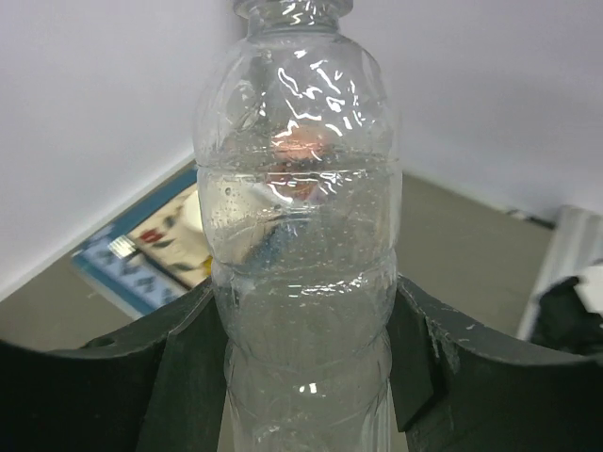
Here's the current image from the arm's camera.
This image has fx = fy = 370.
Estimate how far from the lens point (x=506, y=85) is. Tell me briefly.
Around 0.590 metres.

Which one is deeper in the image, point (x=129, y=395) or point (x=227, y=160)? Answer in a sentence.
That's point (x=227, y=160).

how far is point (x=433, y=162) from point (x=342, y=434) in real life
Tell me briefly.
Approximately 0.737 metres.

